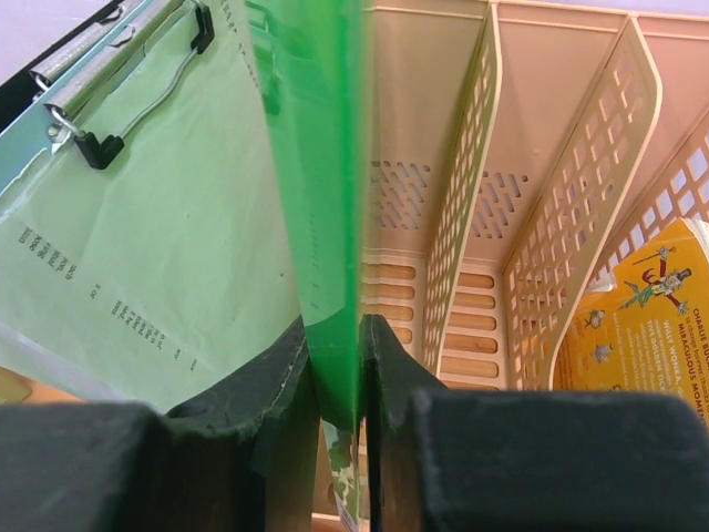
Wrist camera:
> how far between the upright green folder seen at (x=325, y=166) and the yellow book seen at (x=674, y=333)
28.5 centimetres
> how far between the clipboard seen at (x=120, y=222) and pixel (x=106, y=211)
0.7 centimetres
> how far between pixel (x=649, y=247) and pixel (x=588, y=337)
8.0 centimetres
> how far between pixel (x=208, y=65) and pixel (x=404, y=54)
13.6 centimetres
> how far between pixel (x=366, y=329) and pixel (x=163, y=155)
13.5 centimetres
